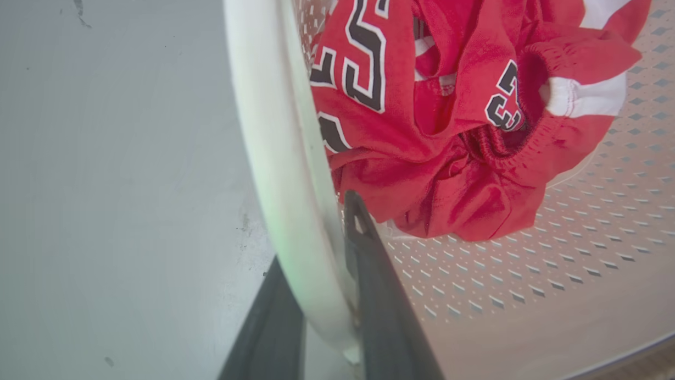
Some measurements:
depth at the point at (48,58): 287 mm
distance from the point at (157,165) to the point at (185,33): 154 mm
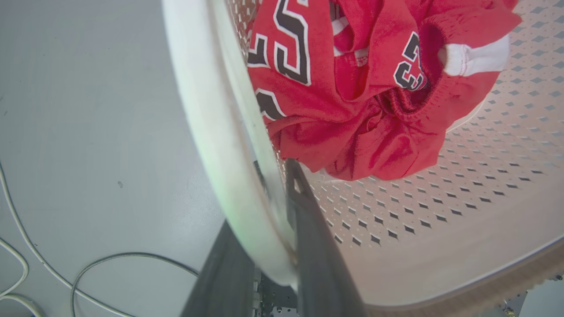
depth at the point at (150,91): 406 mm
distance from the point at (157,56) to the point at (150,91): 67 mm
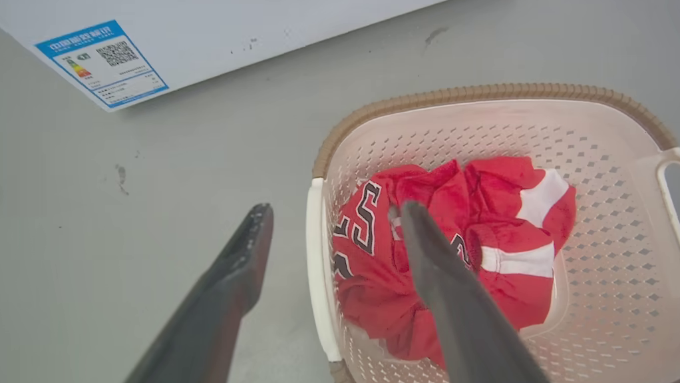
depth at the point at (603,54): 473 mm
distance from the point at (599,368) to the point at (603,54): 452 mm
